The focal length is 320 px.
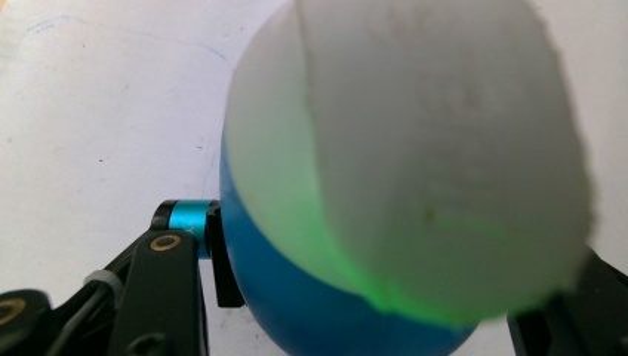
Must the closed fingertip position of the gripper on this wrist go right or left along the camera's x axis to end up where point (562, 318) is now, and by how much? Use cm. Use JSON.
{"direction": "right", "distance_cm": 3.4}

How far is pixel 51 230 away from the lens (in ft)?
0.723

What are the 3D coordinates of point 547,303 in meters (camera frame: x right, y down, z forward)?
(0.044, 0.024, 0.061)

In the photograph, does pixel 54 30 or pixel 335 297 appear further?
pixel 54 30

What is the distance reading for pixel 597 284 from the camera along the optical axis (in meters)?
0.062

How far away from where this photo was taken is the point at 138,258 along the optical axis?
0.068 m

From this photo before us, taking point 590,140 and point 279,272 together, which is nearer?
point 279,272

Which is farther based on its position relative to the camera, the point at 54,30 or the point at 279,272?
the point at 54,30

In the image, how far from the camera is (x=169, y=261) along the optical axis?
0.223 feet

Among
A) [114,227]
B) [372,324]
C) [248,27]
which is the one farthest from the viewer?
[248,27]

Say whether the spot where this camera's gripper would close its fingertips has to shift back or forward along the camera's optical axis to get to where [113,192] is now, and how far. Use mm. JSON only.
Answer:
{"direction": "forward", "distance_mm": 110}

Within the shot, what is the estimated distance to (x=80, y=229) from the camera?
0.721 feet

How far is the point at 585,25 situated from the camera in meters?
0.236

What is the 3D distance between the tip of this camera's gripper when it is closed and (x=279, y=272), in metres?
0.046

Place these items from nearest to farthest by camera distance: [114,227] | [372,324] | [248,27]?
[372,324]
[114,227]
[248,27]

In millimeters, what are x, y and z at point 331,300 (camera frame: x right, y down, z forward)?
(4, 27, 71)

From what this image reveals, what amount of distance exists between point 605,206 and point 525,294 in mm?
214

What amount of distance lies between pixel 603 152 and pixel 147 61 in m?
0.333

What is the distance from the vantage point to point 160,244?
0.243 feet

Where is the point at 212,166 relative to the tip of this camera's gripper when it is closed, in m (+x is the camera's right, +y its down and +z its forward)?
(-0.081, -0.015, 0.111)

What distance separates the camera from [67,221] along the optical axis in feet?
0.725

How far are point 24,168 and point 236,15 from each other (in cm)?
19.0

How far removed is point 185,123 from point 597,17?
1.026ft

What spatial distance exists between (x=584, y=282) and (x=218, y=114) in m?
0.219

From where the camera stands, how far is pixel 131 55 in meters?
0.243

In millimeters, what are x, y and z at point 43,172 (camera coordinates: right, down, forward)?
(-194, -4, 228)

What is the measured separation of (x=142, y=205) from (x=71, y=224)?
0.051 m
